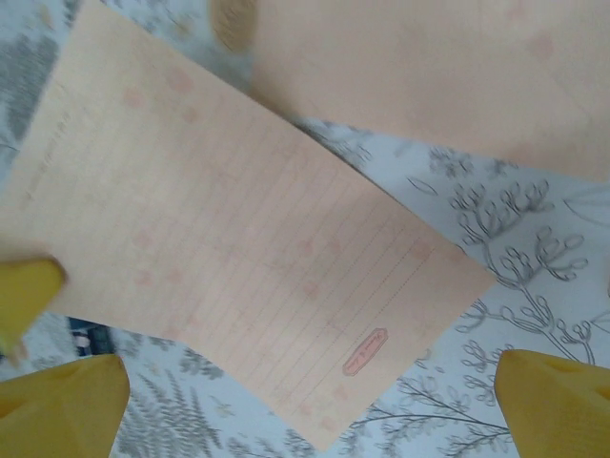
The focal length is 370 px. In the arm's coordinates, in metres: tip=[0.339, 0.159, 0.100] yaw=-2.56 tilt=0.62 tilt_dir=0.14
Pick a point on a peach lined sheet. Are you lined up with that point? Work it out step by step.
Peach lined sheet: pixel (202, 224)
Where the gripper would land if lowered vertically: (417, 275)
Error right in the picture ≈ -0.097 m
Error up in the picture ≈ 0.021 m
Picture right, in the arm's axes = (cos(yaw), sin(yaw)) = (cos(-2.56), sin(-2.56)) = (-0.836, -0.549)
Picture up, in the arm's axes = (-sin(yaw), cos(yaw)) = (0.549, -0.836)
Move = error right × picture right + error up × picture up = -0.097 × (-0.836, -0.549) + 0.021 × (0.549, -0.836) = (0.093, 0.036) m
Target = tip + move = (0.339, 0.159) + (0.093, 0.036) = (0.432, 0.195) m
Length of the move = √(0.093² + 0.036²) = 0.100 m
Lined up (within 0.02 m)? 0.100 ≥ 0.02, so no
